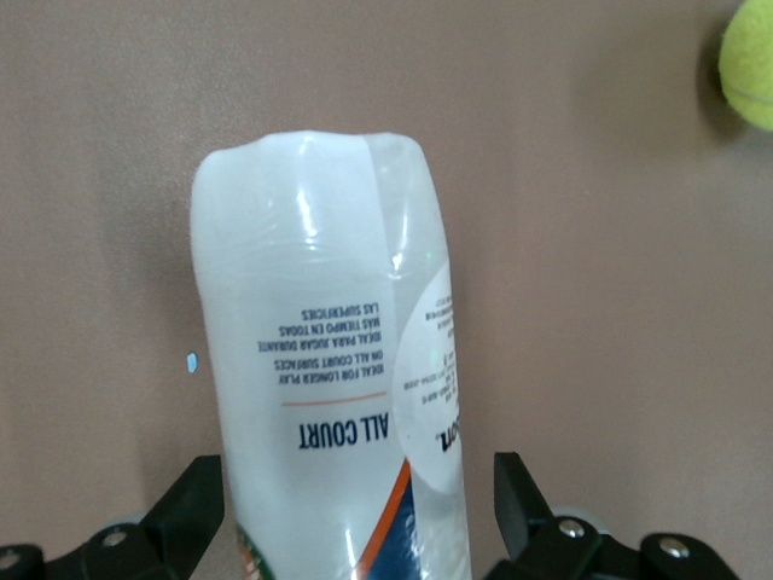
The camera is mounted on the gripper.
Lining up with the can — what's the left/right and up/down move for the gripper?
(a) left by 0.00 m and up by 0.05 m (b) left by 0.00 m and down by 0.05 m
a
What is the depth value of the can?
(a) 0.11 m (b) 0.20 m
a
